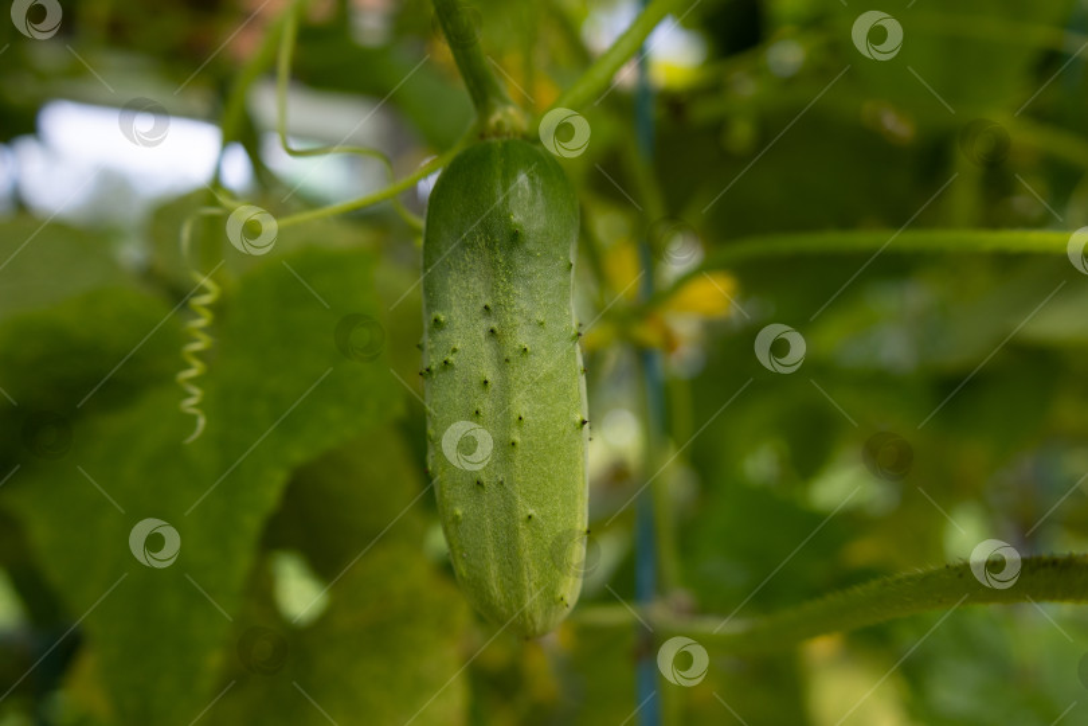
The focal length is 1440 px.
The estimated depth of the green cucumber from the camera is 261 millimetres.
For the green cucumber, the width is 29 millimetres.
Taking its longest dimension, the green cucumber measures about 90 millimetres.
